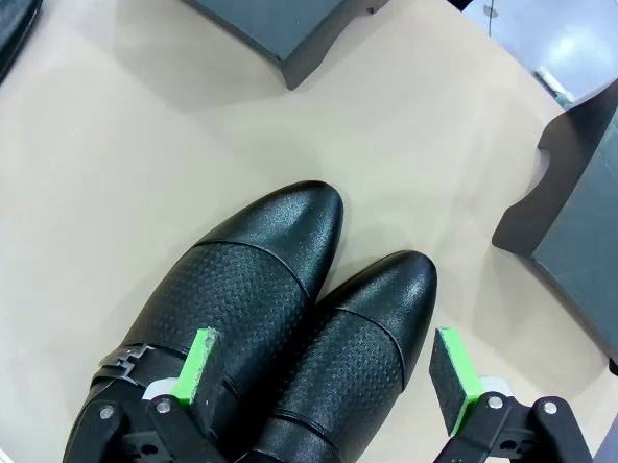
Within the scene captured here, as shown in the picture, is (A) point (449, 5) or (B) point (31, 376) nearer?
(B) point (31, 376)

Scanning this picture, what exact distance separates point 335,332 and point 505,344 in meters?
0.166

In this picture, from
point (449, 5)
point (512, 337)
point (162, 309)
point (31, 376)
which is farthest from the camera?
point (449, 5)

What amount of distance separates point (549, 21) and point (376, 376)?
67.46 inches

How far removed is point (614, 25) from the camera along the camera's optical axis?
4.297 ft

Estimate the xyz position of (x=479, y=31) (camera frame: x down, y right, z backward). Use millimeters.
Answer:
(-205, 174, -323)

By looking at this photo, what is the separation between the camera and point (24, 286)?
0.229m

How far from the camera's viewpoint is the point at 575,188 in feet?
0.731

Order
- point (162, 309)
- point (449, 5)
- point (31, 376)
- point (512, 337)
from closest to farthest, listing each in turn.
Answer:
point (162, 309)
point (31, 376)
point (512, 337)
point (449, 5)

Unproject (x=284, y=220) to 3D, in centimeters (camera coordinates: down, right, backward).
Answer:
(-0.7, -1.5, -22.7)

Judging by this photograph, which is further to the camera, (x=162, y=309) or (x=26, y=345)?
(x=26, y=345)

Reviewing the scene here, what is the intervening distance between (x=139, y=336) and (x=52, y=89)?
226mm

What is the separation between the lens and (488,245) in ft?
0.938

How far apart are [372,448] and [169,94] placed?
311mm

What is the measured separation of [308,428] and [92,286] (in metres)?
0.178

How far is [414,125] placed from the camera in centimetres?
29.1

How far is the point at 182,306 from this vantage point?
19.3 cm

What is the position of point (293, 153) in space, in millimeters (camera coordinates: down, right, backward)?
(-57, -11, -273)

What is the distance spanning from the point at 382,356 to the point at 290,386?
0.057 metres

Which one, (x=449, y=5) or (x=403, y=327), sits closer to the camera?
(x=403, y=327)

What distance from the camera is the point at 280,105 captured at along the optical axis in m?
0.277

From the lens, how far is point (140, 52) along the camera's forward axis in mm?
267

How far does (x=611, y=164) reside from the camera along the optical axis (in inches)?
8.71
